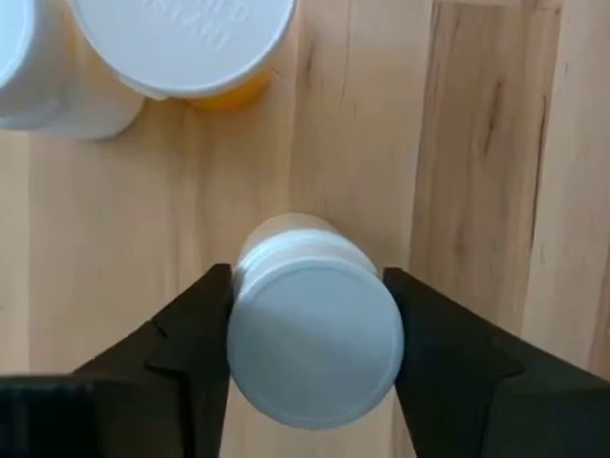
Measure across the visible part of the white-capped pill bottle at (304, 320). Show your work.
Physical size: about 3.4 cm
Edges: (230, 312), (402, 332)
Size in the image = sqrt((402 - 230)^2 + (332 - 312)^2) = 173 px
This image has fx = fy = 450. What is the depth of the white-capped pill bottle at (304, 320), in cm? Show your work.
Depth = focal length * physical size / size in the image = 450 * 3.4 / 173 = 8.8 cm
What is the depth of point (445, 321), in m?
0.077
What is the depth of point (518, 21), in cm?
14.9
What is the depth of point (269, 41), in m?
0.086
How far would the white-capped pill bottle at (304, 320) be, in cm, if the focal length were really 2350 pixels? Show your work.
Depth = focal length * physical size / size in the image = 2350 * 3.4 / 173 = 46.2 cm
